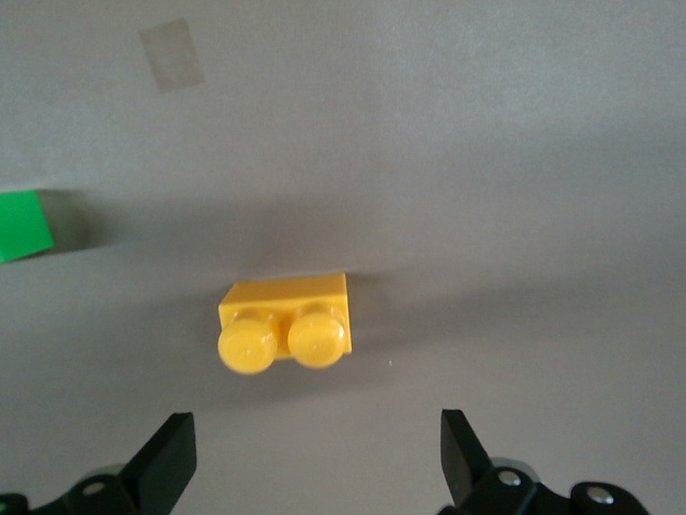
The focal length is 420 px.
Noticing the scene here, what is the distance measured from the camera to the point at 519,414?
26.2 cm

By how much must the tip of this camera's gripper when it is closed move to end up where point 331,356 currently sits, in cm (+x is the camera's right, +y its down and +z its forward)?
(0.4, -1.9, 2.8)

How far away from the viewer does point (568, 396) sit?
26.1cm

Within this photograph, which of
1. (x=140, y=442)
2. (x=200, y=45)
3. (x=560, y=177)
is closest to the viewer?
(x=200, y=45)

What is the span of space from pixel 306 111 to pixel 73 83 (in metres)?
0.12

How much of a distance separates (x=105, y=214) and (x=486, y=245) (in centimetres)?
20.8

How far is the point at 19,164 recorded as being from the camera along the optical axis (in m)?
0.21

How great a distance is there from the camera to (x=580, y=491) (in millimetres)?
98

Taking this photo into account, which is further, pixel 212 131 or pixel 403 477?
pixel 403 477

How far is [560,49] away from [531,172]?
62 millimetres

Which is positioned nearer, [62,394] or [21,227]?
[21,227]

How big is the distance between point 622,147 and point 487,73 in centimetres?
8.6

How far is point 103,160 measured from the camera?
212mm

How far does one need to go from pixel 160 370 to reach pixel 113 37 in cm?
17.8

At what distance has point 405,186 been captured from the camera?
0.22 metres

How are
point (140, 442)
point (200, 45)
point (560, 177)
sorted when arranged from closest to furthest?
point (200, 45) < point (560, 177) < point (140, 442)

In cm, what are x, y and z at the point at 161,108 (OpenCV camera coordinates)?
(-9.3, -7.7, 20.8)

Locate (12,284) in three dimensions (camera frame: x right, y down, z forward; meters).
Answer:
(-0.183, 0.012, 0.226)

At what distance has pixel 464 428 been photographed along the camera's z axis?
133 millimetres

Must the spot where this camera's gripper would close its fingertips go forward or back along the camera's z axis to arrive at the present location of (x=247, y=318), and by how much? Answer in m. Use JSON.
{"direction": "forward", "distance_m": 0.030}

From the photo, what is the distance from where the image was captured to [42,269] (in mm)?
225

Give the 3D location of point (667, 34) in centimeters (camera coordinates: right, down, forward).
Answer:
(16.4, -11.6, 21.1)

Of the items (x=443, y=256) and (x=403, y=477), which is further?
(x=403, y=477)

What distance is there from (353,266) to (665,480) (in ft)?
0.86

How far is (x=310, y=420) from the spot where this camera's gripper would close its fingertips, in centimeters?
9.8

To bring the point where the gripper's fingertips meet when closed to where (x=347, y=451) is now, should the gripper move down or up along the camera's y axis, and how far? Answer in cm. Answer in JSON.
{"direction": "down", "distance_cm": 5.7}

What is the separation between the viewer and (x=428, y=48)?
8.15 inches
